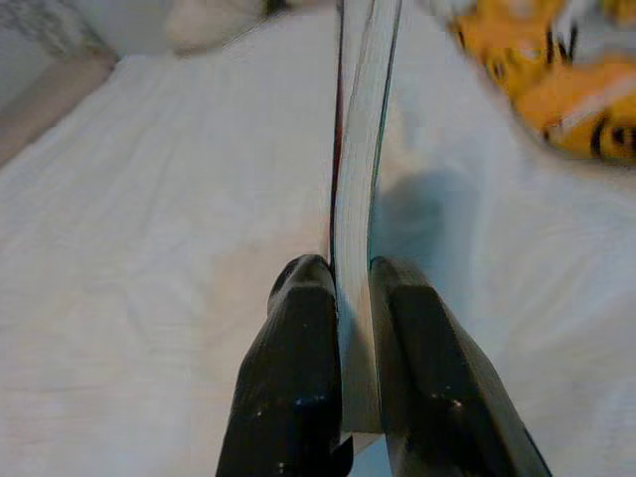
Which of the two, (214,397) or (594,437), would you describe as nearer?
(594,437)

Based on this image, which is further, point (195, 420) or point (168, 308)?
point (168, 308)

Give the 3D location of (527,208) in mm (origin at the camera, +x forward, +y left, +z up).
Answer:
(266, -137, 19)

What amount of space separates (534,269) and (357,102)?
0.569ft

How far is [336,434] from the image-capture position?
0.063m

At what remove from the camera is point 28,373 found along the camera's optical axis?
0.994 ft

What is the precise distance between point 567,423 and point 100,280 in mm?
360

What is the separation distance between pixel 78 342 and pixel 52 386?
35mm

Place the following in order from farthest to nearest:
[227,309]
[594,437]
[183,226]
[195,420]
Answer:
1. [183,226]
2. [227,309]
3. [195,420]
4. [594,437]

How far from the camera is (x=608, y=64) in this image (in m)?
0.314

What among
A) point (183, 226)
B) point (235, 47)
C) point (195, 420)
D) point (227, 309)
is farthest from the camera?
point (235, 47)

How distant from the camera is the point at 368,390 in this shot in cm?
7.9

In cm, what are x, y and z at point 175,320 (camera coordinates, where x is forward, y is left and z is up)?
(29.7, 10.5, -6.1)

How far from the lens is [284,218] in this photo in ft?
1.134

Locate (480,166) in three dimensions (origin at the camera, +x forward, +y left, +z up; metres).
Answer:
(0.309, -0.124, 0.054)

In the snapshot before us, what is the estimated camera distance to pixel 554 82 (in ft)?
1.072

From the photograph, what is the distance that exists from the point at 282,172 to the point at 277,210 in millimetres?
61

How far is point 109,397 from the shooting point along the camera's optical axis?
0.867 feet

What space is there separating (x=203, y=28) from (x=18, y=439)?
84.5 cm

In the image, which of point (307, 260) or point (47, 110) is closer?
point (307, 260)

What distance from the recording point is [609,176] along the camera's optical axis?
0.860ft

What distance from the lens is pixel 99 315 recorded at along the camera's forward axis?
32.8 cm

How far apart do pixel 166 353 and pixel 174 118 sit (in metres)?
0.457
